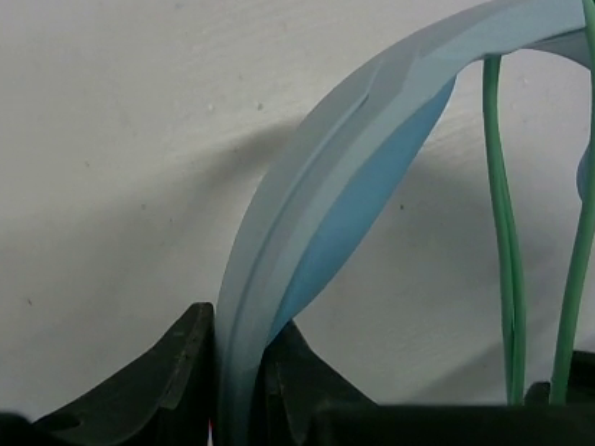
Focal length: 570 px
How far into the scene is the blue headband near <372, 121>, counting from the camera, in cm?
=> It's about 10.6 centimeters away.
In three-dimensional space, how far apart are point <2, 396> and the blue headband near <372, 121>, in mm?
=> The distance is about 198 millimeters.
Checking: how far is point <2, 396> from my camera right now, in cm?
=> Depth: 21.8 centimeters.
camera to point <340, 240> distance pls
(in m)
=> Point <340, 240> sits about 0.114 meters away.
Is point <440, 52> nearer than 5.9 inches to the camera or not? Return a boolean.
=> true
